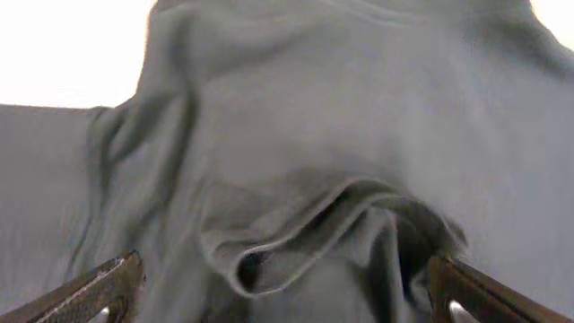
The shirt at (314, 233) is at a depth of 15.7 cm.
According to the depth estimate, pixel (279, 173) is 16.0 cm from the camera.
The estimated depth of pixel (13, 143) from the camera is 13.4 cm.
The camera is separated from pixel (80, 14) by 14.2 cm.
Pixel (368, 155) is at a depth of 17.1 cm.
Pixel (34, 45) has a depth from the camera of 13.7 cm.
